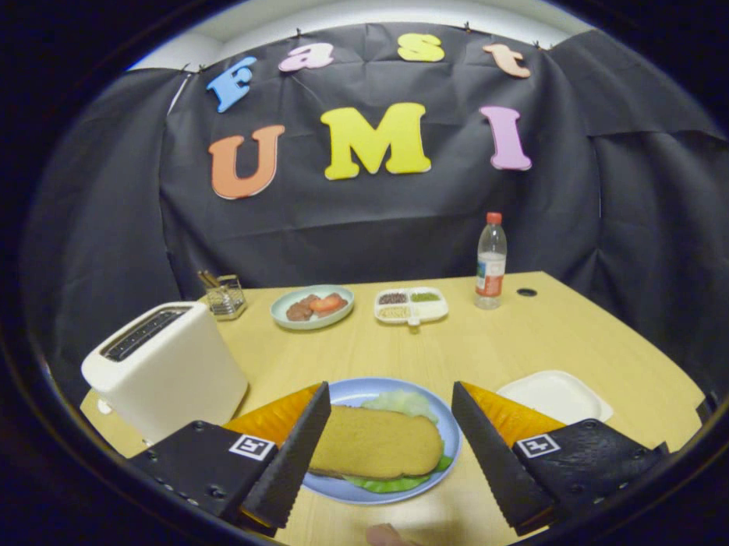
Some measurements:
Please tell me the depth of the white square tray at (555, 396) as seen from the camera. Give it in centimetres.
About 21.4 cm from the camera.

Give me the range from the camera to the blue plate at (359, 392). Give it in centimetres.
It's 28.8 cm away.

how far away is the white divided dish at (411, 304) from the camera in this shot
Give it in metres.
Looks like 0.545 m.

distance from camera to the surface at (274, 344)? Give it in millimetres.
Depth: 465 mm.

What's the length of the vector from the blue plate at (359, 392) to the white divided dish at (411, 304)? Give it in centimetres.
Looks like 29.6 cm.

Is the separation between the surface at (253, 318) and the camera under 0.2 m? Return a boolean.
false

